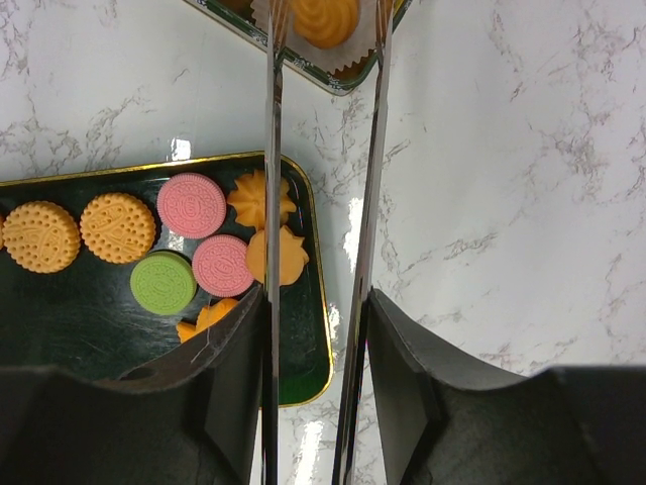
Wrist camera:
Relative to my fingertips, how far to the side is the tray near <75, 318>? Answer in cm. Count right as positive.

-17.8

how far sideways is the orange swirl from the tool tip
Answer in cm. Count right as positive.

0.6

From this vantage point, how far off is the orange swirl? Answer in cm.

22.8

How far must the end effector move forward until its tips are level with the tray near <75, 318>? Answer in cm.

6.4

